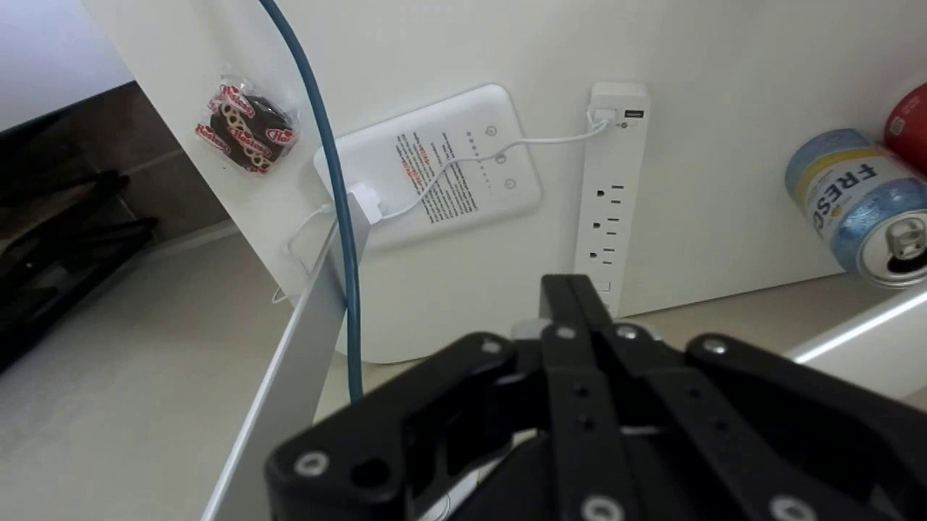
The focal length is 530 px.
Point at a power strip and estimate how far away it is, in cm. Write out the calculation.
Location: (616, 149)
Opposite edges: (581, 195), (635, 200)
Apparent size = √((635 - 581)² + (200 - 195)²) = 54 px
Physical size ≈ 4.2 cm
Distance = focal length · physical size / apparent size = 530 · 4.2 / 54 = 41.2 cm
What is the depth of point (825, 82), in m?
0.375
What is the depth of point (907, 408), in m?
0.099
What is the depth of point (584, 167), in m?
0.440
